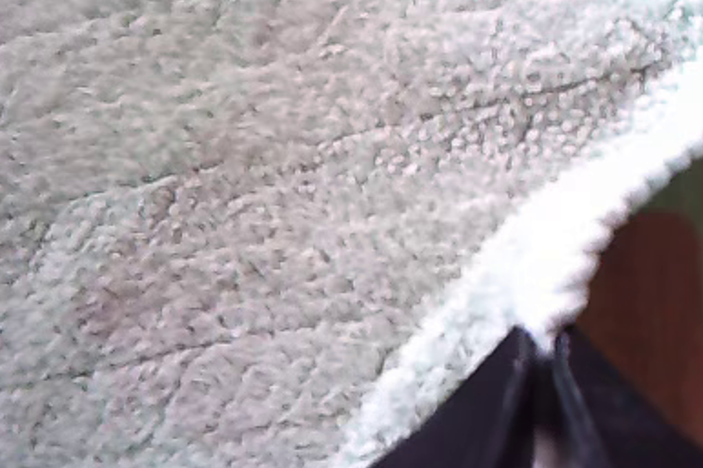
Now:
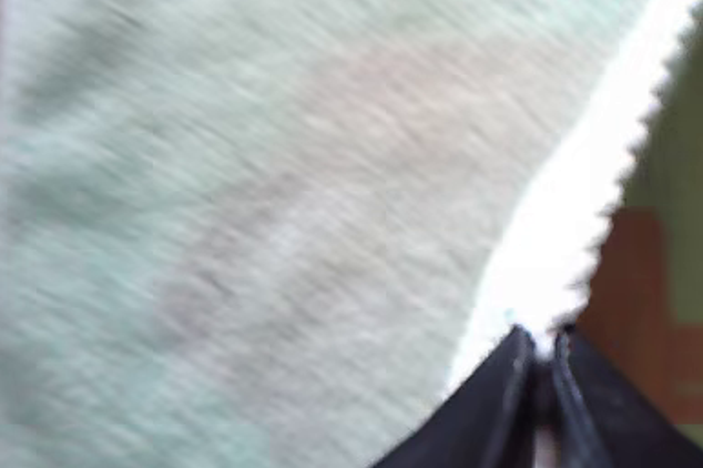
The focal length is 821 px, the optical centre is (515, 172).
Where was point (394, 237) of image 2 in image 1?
[179, 245]
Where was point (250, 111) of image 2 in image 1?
[8, 114]
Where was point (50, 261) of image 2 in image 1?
out of view
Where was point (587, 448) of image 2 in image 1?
on the gripper
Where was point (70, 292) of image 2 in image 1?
out of view
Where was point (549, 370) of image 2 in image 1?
on the gripper
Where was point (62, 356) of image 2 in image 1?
out of view
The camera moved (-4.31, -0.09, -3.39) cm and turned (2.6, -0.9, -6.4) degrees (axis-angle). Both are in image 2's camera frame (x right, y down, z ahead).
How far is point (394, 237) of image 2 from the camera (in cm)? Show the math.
Match in image 1: (179, 245)
Lens distortion: small
Corrected for the turn = (179, 245) rotated by (-2.6, 0.9, 6.4) degrees = (185, 245)
Disparity in x = 185 - 394 = -209 px
Pixels from centre = 185 - 515 = -330 px
Depth = (focal length * move right - pixels from centre * move ahead) / disparity = (821 * (-4.31) - (-330) * (-3.39)) / (-209) = (-3538.51 - 1118.7) / (-209) = -4657.21 / (-209) = 22.3 cm
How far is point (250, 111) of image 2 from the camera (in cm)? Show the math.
Match in image 1: (8, 114)
Lens distortion: small
Corrected for the turn = (8, 114) rotated by (-2.6, 0.9, 6.4) degrees = (35, 97)
Disparity in x = 35 - 250 = -215 px
Pixels from centre = 35 - 515 = -480 px
Depth = (focal length * move right - pixels from centre * move ahead) / disparity = (821 * (-4.31) - (-480) * (-3.39)) / (-215) = (-3538.51 - 1627.2) / (-215) = -5165.71 / (-215) = 24.0 cm
